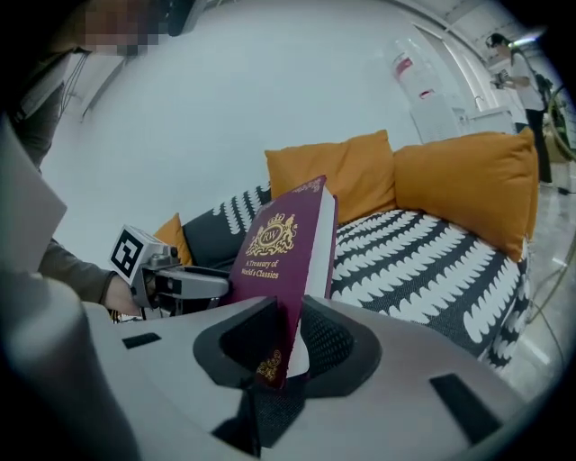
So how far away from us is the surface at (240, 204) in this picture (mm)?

585 mm

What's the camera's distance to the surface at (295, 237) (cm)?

13.5 cm

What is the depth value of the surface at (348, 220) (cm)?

40.4 cm

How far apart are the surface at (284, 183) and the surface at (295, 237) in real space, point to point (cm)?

38.1 cm

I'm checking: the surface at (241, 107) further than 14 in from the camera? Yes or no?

yes

